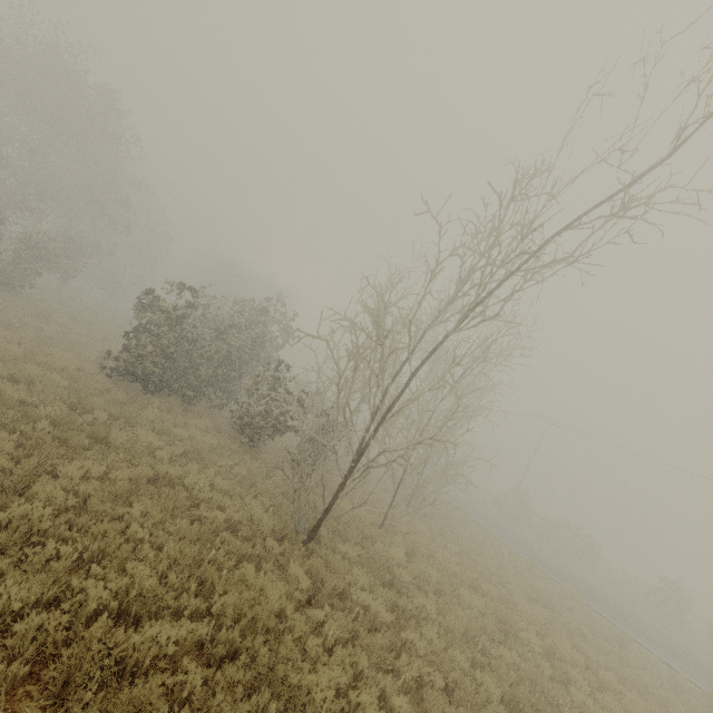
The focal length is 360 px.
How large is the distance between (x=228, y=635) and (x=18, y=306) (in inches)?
877

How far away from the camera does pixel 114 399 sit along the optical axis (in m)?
12.2

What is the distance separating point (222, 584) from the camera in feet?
19.1

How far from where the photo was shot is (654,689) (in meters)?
11.0

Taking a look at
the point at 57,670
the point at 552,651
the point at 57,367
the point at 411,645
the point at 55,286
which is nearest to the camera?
the point at 57,670

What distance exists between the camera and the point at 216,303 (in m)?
30.8

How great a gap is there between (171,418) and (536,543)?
106 ft

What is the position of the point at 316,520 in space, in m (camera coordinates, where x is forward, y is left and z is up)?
(9.39, 1.04, -4.33)

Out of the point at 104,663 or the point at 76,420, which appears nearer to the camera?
the point at 104,663

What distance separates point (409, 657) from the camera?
6.90m

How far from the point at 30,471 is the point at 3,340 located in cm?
879

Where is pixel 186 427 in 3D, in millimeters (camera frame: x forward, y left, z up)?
(13695, 6527, -2718)

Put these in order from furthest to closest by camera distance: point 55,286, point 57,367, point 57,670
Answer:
1. point 55,286
2. point 57,367
3. point 57,670

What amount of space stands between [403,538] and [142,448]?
8.86m

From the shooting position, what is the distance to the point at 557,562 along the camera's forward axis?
25.6m

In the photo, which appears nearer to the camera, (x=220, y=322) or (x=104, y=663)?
(x=104, y=663)

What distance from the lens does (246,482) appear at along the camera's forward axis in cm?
1062

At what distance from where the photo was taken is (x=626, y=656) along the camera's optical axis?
1234 cm

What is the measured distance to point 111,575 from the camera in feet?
16.8

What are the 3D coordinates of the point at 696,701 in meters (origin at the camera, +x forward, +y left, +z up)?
(11.70, -11.17, -11.32)

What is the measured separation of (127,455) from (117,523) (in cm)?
300

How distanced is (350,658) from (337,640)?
44 cm

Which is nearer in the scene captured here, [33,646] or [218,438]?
[33,646]
